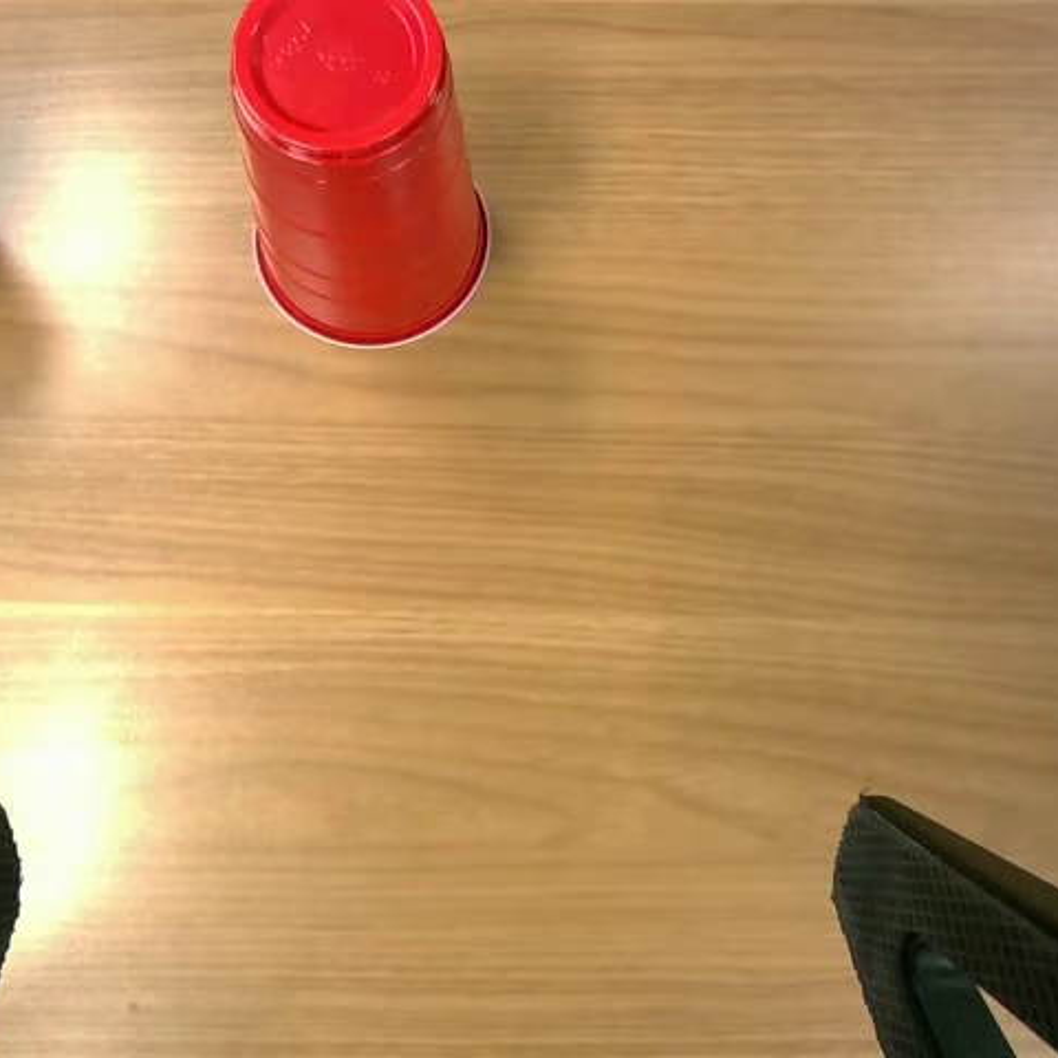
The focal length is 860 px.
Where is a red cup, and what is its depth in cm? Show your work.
Pixel: (371, 210)
Opposite edges: (252, 183), (466, 152)
Apparent span = √((466 − 252)² + (183 − 152)²) = 216 px
Actual span ≈ 7.0 cm
Depth = focal length × actual span ÷ apparent span = 860 × 7.0 ÷ 216 = 27.9 cm
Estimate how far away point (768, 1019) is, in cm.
31.4
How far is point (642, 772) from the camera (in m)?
0.326
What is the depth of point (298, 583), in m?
0.337
